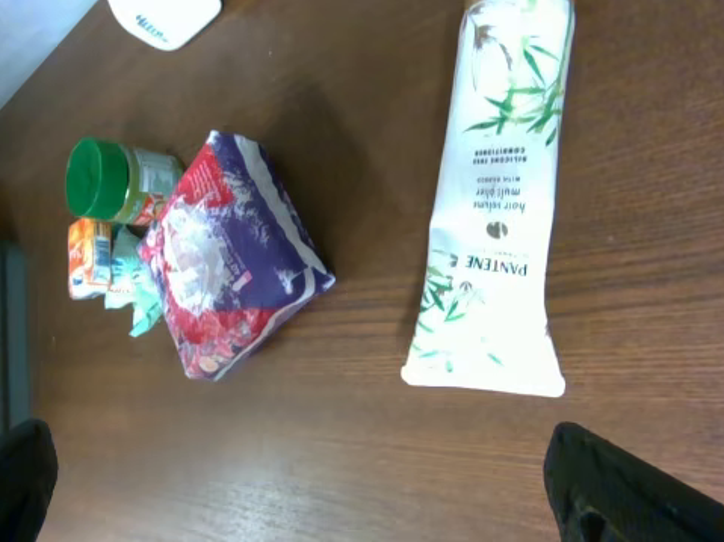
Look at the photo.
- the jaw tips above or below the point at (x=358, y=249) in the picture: below
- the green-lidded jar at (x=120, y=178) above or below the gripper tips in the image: above
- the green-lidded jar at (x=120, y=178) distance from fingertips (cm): 34.5
